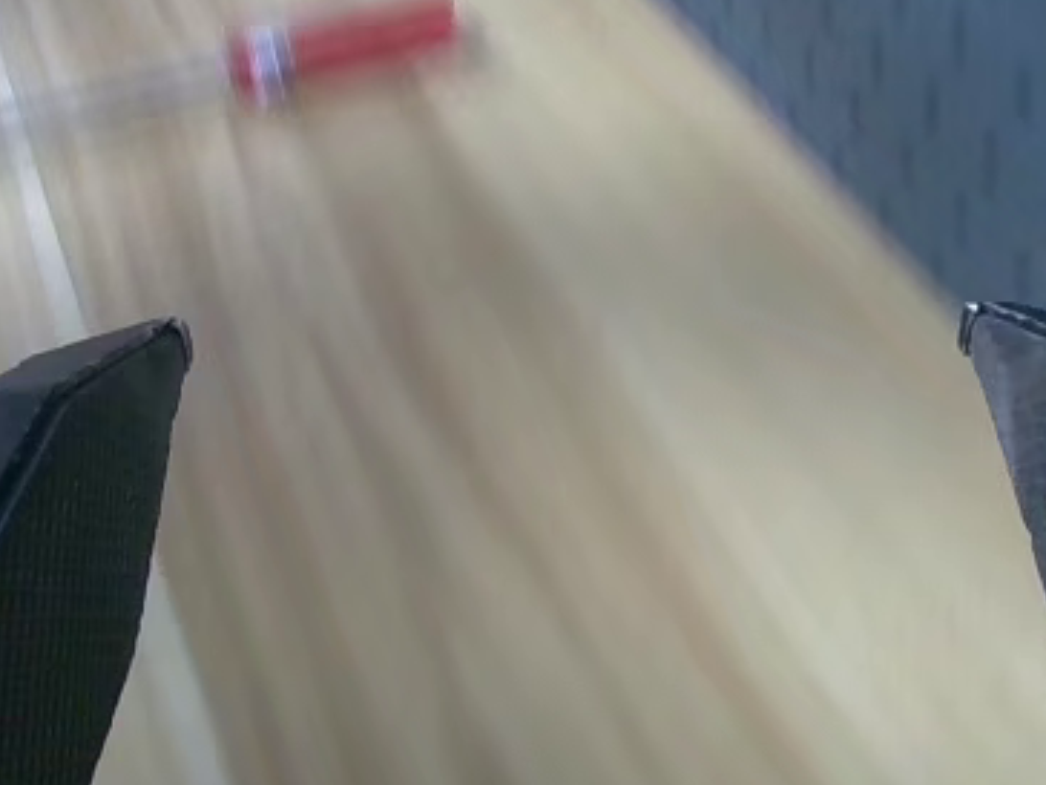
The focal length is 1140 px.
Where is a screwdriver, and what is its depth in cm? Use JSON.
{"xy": [277, 56], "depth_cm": 40.2}
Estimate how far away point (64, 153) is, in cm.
39.7
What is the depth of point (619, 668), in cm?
27.0
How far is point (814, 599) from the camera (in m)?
0.280
